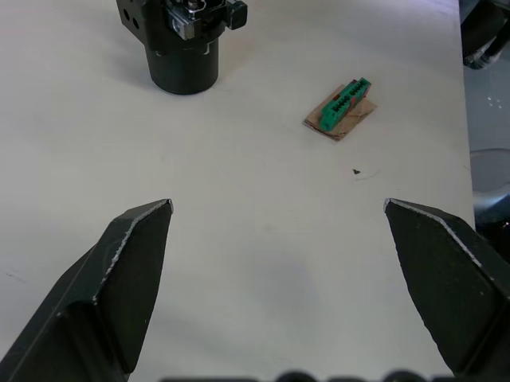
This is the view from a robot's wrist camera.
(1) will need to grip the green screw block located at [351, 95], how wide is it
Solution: 1.4 centimetres
